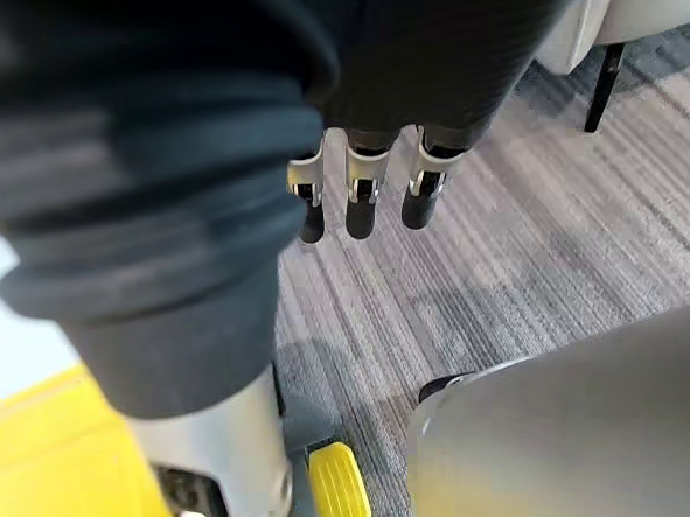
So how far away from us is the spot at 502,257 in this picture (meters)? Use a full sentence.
The distance from the camera to the spot at 502,257 is 0.583 meters.
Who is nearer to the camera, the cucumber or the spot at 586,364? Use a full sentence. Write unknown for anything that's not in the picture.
unknown
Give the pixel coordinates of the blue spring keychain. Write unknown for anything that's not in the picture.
unknown
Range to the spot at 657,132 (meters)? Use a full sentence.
Looking through the camera, the spot at 657,132 is about 0.567 meters away.
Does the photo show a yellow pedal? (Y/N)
Y
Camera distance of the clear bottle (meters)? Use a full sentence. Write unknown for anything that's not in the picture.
unknown
